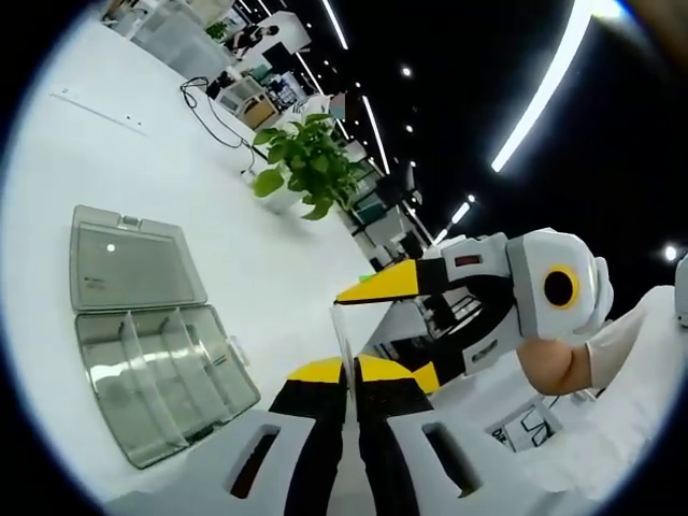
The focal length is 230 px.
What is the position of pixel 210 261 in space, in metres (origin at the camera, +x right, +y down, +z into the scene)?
(-0.213, 0.008, 0.301)

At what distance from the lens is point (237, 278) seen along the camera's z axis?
1.111 feet

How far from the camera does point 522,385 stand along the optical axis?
137.2cm

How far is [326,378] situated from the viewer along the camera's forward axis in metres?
0.08

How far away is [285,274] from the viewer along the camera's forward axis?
1.635 feet

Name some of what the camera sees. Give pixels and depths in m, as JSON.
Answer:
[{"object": "box", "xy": [210, 391], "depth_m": 0.174}]

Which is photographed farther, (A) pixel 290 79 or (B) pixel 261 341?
(A) pixel 290 79

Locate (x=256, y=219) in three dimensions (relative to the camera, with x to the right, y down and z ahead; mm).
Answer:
(-229, -91, 524)

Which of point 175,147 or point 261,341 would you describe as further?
point 175,147

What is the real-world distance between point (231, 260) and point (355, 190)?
426 mm

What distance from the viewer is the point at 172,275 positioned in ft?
0.65

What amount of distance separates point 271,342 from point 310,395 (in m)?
0.29

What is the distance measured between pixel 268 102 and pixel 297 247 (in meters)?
4.44

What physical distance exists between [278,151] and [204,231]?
12.99 inches

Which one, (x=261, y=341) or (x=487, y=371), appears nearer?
(x=261, y=341)

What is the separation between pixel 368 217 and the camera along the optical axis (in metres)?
2.06

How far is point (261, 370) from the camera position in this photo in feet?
0.87

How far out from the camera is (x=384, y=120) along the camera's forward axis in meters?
4.39
